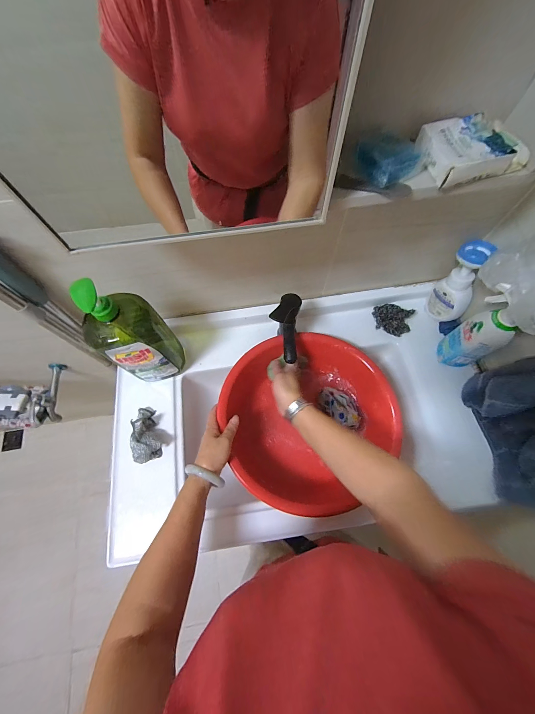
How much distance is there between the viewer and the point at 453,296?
576 millimetres

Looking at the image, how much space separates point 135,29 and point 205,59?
0.375 ft

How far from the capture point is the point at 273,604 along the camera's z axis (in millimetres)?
251

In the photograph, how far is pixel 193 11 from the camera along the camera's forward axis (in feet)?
1.42

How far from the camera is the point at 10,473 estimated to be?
4.633 ft

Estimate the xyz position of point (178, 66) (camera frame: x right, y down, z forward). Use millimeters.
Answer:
(-158, -517, 482)

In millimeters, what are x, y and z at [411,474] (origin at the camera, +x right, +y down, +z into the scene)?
(197, 161, 371)

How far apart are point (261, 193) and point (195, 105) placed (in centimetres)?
22.7

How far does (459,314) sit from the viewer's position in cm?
60.0

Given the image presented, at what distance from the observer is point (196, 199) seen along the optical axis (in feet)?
2.61

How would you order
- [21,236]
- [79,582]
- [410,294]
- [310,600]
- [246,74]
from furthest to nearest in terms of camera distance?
[79,582], [410,294], [246,74], [21,236], [310,600]

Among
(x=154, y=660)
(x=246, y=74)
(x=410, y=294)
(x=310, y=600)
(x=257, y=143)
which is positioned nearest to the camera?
(x=310, y=600)

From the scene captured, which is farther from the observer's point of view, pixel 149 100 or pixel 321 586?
pixel 149 100

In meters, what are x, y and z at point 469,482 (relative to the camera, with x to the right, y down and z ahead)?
(0.397, 0.245, 0.531)

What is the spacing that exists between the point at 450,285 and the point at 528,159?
28.8cm

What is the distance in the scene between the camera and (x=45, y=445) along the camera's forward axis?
1453 mm

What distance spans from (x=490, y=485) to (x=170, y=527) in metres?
0.58

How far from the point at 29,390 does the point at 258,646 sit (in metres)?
0.89

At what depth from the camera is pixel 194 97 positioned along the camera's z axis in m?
0.52

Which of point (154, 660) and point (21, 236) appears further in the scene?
point (21, 236)

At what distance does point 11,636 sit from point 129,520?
1.45m

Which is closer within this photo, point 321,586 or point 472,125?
point 321,586

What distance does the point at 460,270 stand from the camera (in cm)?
55.2
